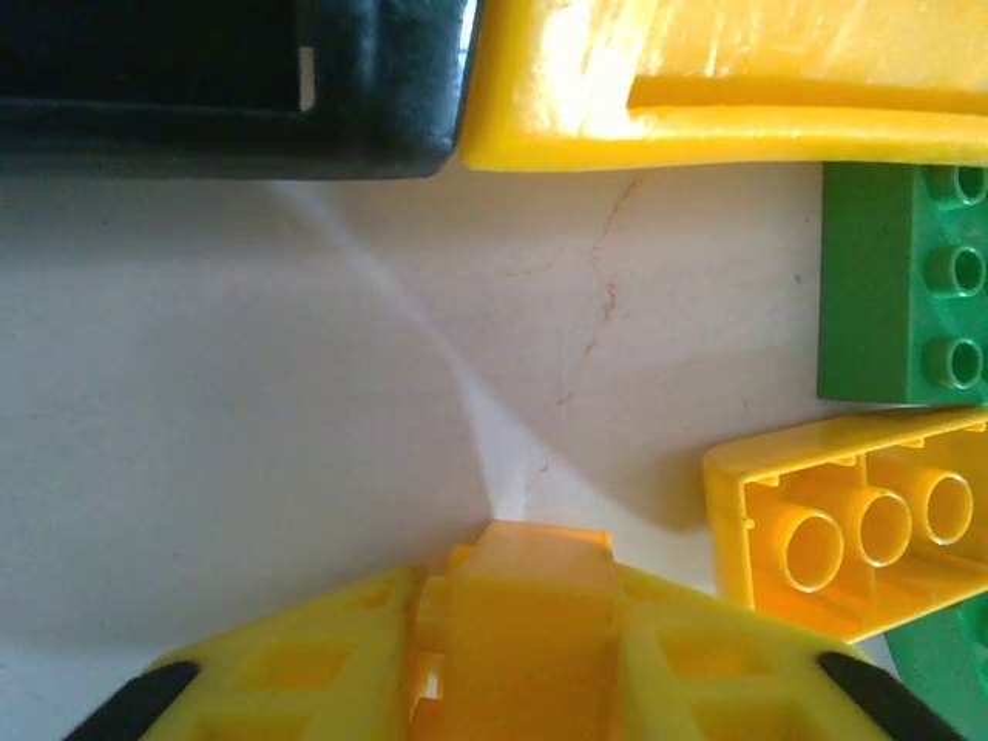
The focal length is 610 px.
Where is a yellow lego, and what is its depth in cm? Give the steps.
Position in the image: (849, 521)
Opposite edges: (842, 418), (867, 636)
Span in pixels = √((867 − 842)² + (636 − 418)²) = 219 px
True span ≈ 3.8 cm
Depth = focal length × true span ÷ span in pixels = 610 × 3.8 ÷ 219 = 10.6 cm
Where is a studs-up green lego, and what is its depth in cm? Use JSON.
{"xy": [903, 297], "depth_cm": 10.6}
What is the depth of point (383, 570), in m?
0.093
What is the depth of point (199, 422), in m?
0.084
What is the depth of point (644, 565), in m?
0.109
